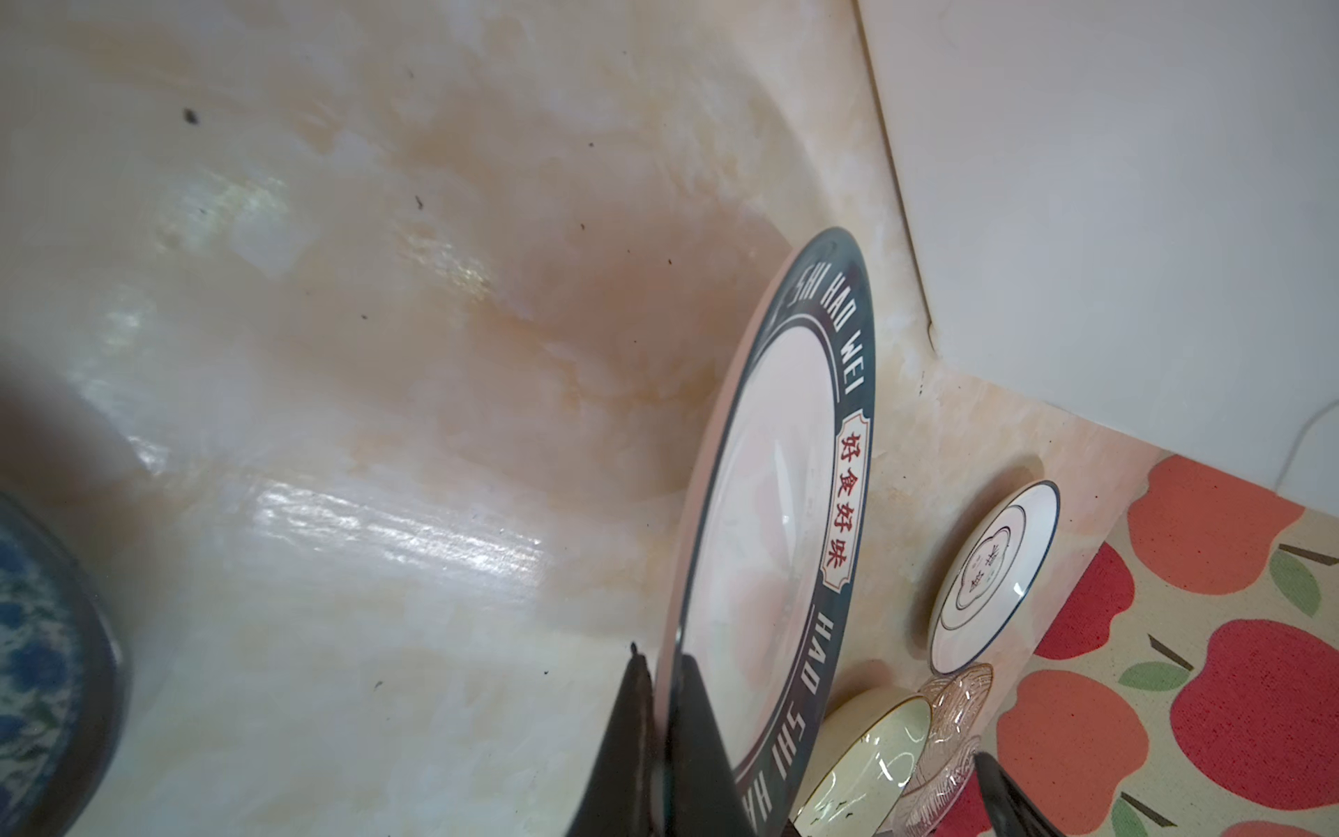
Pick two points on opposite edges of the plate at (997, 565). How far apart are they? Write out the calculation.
Physical span ≈ 17.8 cm
Edge pixels: (936, 673), (1046, 480)
Span in the image = √((1046 - 936)² + (673 - 480)²) = 222 px
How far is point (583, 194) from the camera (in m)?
0.14
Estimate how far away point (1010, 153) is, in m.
0.15
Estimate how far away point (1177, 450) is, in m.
0.19
